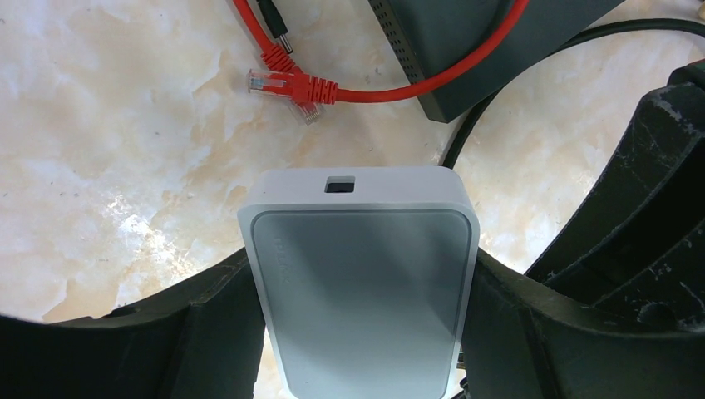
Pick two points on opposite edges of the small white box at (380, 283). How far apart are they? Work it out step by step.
Real size ≈ 6.7 cm
Opposite edges: (256, 283), (470, 283)
Apparent size = 470 − 256 = 214 px
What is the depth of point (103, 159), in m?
0.180
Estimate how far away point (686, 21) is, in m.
0.249
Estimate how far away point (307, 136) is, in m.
0.206
